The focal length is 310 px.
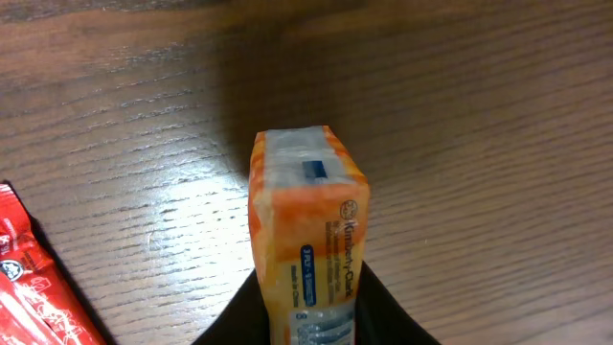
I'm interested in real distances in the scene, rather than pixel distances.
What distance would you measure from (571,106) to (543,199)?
0.129 ft

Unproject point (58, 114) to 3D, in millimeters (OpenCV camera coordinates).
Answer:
(-77, -18, 97)

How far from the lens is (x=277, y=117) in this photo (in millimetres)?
105

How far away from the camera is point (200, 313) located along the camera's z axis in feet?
0.434

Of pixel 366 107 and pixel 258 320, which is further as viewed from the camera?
pixel 366 107

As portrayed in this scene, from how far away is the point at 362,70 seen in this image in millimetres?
103

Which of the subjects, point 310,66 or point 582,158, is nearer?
point 310,66

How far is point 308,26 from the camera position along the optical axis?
0.096 m

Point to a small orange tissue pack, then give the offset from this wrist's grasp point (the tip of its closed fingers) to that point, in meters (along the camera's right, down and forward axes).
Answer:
(308, 225), offset (0.001, -0.024, -0.033)

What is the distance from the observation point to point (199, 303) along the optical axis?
0.427 feet

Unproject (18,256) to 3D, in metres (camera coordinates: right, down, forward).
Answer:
(-0.099, 0.030, 0.107)

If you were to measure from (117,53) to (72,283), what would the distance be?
0.090m

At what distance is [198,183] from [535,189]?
13.5 centimetres

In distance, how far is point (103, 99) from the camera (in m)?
0.097

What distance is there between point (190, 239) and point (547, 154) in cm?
14.4

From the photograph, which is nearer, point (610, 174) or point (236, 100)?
point (236, 100)

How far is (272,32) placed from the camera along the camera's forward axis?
0.312 ft

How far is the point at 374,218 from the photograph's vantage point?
0.124 meters
